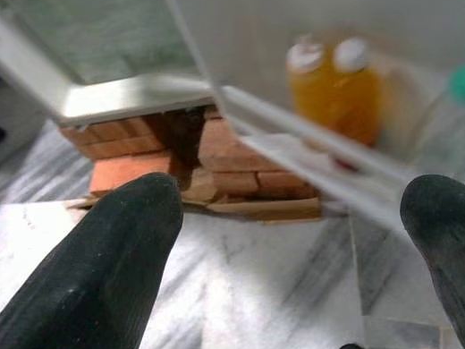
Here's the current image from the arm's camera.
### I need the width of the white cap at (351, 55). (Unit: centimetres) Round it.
4 centimetres

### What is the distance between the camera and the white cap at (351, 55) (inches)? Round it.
15 inches

